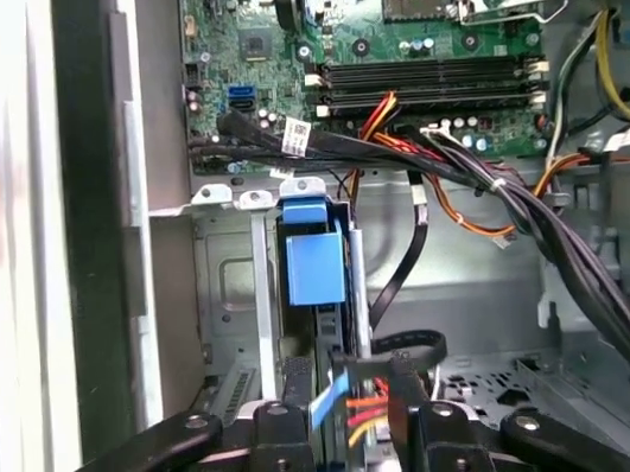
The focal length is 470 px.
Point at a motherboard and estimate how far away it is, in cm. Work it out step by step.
Location: (322, 6)
Edges: (183, 30), (539, 30)
Span in the image = 539 - 183 = 356 px
Actual span ≈ 24.1 cm
Depth = focal length · actual span / span in the image = 470 · 24.1 / 356 = 31.8 cm
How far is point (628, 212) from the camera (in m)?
0.244
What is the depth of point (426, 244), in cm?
33.7
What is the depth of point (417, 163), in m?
0.257
